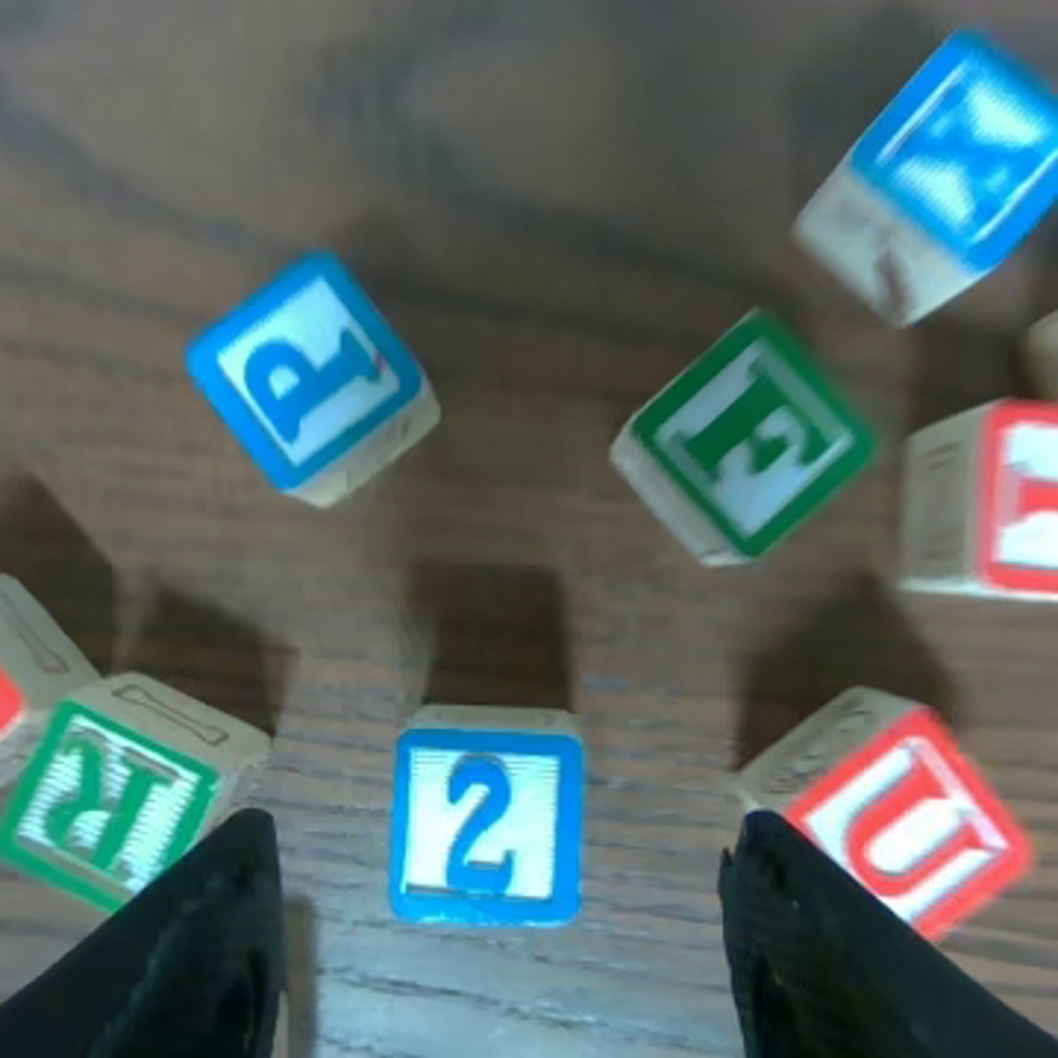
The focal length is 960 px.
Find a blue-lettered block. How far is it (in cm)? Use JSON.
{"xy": [492, 762], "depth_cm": 14.9}
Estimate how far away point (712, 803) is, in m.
0.178
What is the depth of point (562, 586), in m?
0.181
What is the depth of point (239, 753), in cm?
16.4
